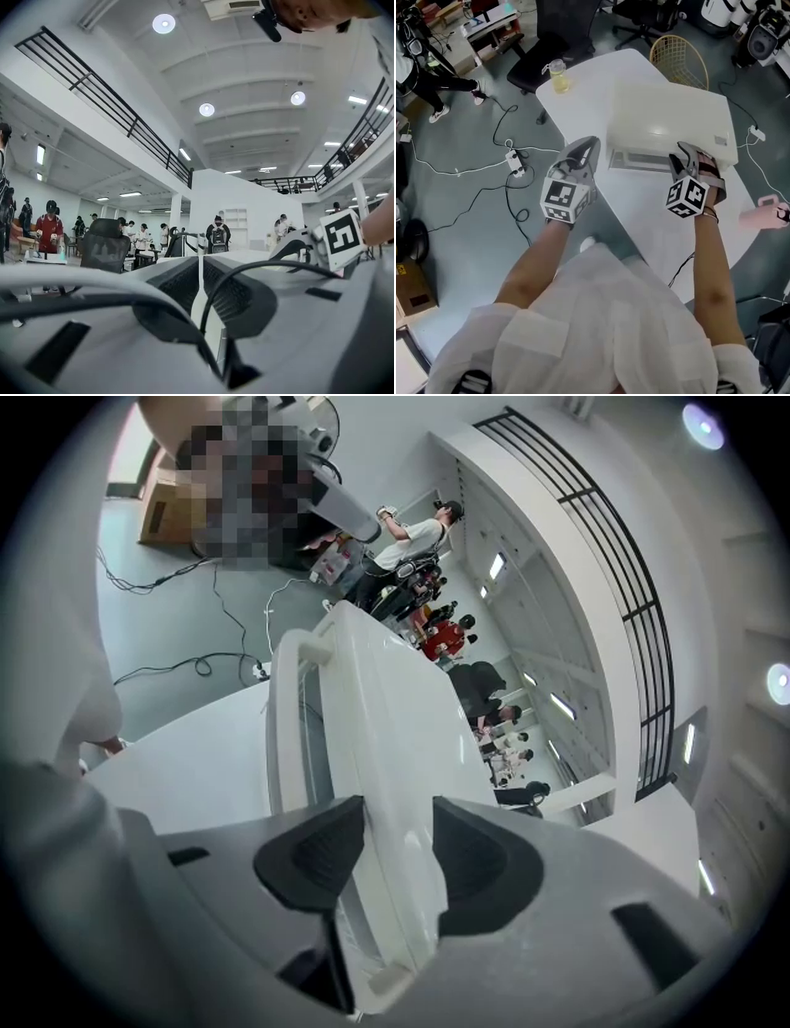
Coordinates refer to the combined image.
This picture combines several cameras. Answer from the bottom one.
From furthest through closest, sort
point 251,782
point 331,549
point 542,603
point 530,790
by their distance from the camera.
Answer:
point 542,603 > point 331,549 > point 530,790 > point 251,782

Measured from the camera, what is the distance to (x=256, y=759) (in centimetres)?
24.6

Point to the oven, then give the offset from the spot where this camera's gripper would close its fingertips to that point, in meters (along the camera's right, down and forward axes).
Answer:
(381,704), offset (-0.004, -0.054, 0.037)

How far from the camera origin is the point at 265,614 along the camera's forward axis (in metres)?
1.213

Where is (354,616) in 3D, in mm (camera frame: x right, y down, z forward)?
(-41, -88, 170)

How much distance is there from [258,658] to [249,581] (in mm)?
828

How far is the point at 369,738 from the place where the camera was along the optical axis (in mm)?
119

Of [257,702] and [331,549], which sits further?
[331,549]

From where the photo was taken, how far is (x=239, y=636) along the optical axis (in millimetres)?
972

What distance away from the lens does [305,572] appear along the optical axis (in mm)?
1913

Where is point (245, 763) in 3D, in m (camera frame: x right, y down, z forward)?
(-0.232, 0.088, 0.233)

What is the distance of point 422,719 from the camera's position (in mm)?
192

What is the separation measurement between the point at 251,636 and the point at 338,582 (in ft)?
7.518

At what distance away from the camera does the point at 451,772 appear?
7.56 inches

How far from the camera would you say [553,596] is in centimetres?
208.1

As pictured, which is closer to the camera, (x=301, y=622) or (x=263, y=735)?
(x=263, y=735)

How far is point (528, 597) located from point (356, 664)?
14.647 ft

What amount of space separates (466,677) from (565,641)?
2.802m
